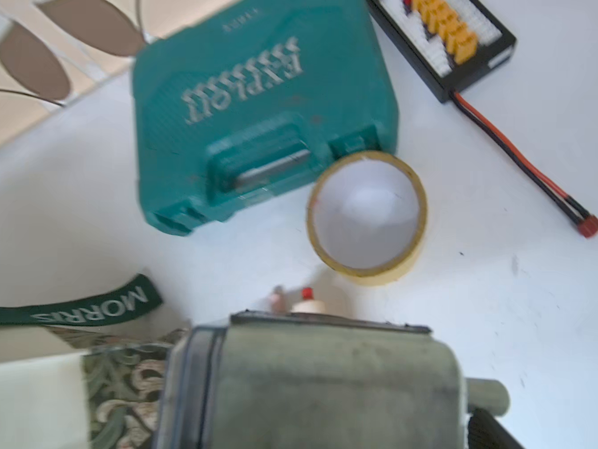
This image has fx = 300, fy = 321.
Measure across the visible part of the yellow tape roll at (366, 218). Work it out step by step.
Physical size: about 8.9 cm
Edges: (315, 184), (420, 246)
Apparent size = sqrt((420 - 315)^2 + (246 - 184)^2) = 122 px
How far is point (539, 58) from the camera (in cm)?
26.2
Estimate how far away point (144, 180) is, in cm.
27.4
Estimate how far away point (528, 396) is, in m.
0.211
